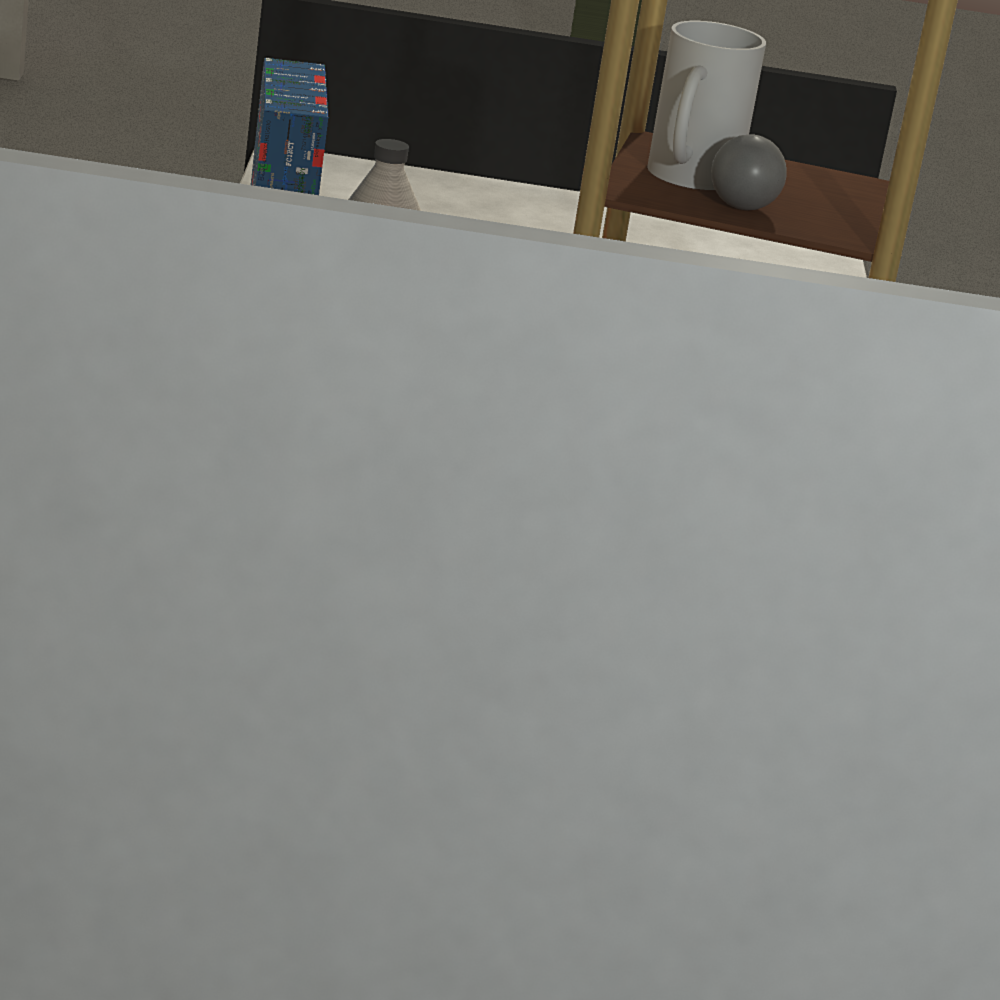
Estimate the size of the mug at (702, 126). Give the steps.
Physical span ≈ 13.3 cm
Endpoints: (692, 187), (720, 23)
Apparent span = √((720 - 692)² + (187 - 23)²) = 166 px
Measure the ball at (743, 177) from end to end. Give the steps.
Physical span ≈ 5.6 cm
Endpoints: (722, 199), (775, 145)
Apparent span = √((775 - 722)² + (199 - 145)²) = 76 px
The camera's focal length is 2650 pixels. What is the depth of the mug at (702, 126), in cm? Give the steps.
Distance = focal length × physical span / apparent span = 2650 × 13.3 / 166 = 212.3 cm
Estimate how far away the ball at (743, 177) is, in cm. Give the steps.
Distance = focal length × physical span / apparent span = 2650 × 5.6 / 76 = 195.3 cm
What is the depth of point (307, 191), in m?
2.402
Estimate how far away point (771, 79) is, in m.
2.870
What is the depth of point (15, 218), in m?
1.374
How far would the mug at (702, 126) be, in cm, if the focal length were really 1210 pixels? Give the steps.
Distance = focal length × physical span / apparent span = 1210 × 13.3 / 166 = 96.9 cm
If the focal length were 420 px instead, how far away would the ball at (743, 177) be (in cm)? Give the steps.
Distance = focal length × physical span / apparent span = 420 × 5.6 / 76 = 30.9 cm
